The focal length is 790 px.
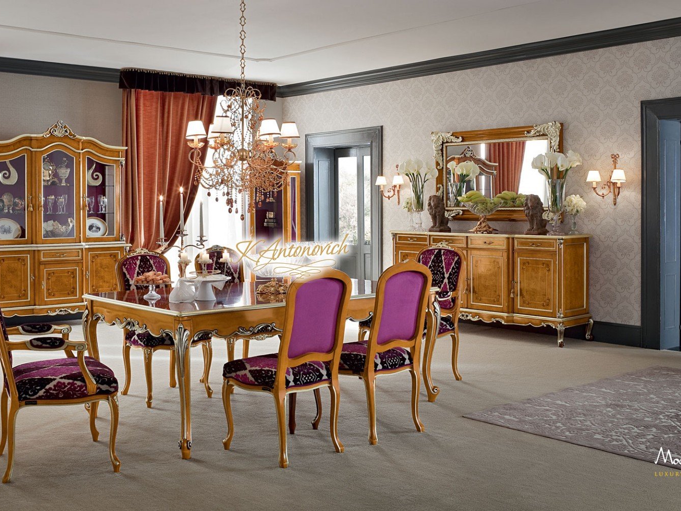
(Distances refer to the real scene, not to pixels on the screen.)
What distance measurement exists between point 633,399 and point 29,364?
3.59 metres

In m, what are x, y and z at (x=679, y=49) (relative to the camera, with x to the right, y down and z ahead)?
(2.76, -1.68, 6.63)

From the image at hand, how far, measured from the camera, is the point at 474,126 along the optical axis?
8096mm

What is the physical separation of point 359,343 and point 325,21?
3.13 meters

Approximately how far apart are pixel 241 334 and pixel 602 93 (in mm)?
4523

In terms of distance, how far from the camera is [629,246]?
277 inches

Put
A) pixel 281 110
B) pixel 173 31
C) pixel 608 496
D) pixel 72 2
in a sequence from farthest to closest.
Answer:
pixel 281 110, pixel 173 31, pixel 72 2, pixel 608 496

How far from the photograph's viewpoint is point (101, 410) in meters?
4.74

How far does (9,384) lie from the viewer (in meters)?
3.52

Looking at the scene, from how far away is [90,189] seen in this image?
311 inches

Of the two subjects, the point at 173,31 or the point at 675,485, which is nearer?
the point at 675,485

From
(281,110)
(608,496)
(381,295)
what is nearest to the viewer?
(608,496)

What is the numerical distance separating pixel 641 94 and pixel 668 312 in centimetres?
188

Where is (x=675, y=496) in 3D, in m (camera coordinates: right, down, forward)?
(1.39, 1.00, 3.38)

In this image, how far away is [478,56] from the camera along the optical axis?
790 centimetres

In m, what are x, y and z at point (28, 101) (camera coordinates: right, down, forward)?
(-3.20, -1.58, 7.95)

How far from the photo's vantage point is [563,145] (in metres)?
7.42

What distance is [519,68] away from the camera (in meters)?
7.68

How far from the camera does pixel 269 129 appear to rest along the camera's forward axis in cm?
499

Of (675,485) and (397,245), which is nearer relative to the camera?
(675,485)

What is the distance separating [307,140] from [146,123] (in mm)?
2094

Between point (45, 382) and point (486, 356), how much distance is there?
3908mm
